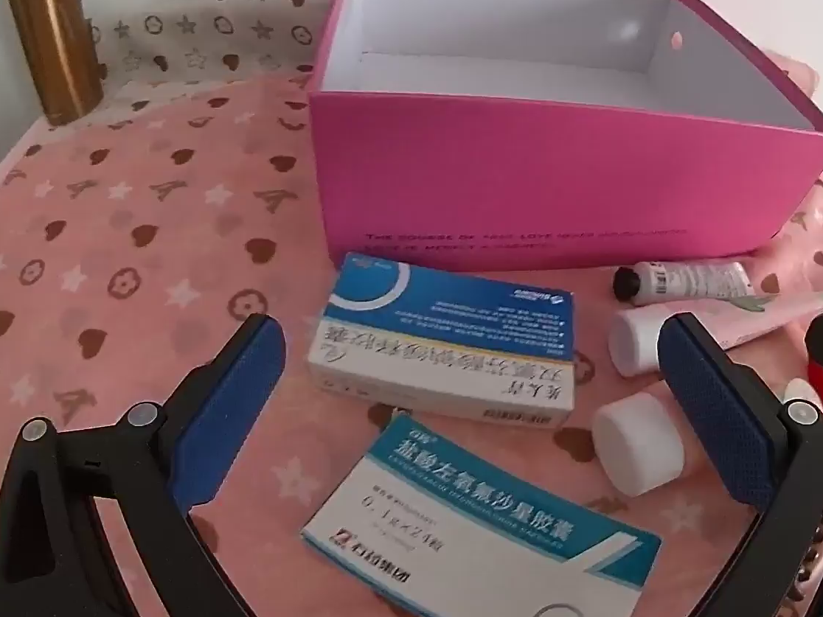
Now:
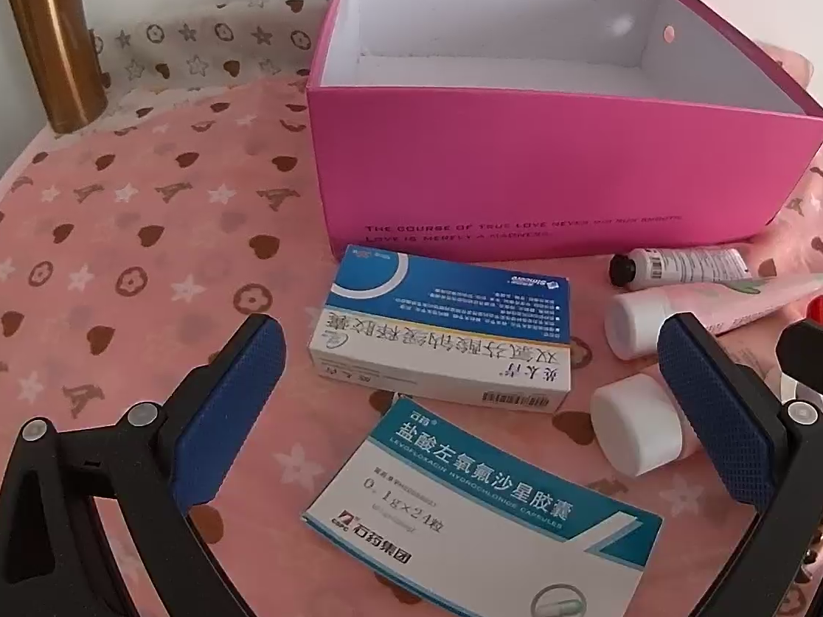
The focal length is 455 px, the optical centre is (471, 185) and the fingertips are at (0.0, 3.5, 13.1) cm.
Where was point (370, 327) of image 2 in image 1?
[370, 341]
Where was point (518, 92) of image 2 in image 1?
[525, 101]
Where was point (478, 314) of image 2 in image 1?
[480, 329]
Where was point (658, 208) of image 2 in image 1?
[663, 221]
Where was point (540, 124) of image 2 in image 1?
[546, 134]
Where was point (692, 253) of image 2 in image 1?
[696, 267]
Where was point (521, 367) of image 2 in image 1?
[524, 385]
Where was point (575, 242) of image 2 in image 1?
[580, 254]
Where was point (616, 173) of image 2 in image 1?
[622, 185]
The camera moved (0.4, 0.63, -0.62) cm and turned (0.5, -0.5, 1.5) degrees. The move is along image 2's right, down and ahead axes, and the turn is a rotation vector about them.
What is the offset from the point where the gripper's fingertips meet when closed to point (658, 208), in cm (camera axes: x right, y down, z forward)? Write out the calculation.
Match in image 1: (663, 221)
Lens distortion: too large to triangulate
Depth by eye ≈ 23.0 cm
Right of the camera ≈ 10.0 cm
Down from the camera ≈ 1.2 cm
From the fingertips = (right, down, depth) - fingertips = (10.0, 1.2, 23.0) - (0.0, 3.5, 13.1) = (10.0, -2.3, 9.9) cm
Between the fingers? no
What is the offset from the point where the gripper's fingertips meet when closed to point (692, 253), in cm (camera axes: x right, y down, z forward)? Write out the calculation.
Match in image 1: (696, 267)
Lens distortion: too large to triangulate
Depth by eye ≈ 23.7 cm
Right of the camera ≈ 12.6 cm
Down from the camera ≈ 3.9 cm
From the fingertips = (right, down, depth) - fingertips = (12.6, 3.9, 23.7) - (0.0, 3.5, 13.1) = (12.6, 0.4, 10.6) cm
Between the fingers? no
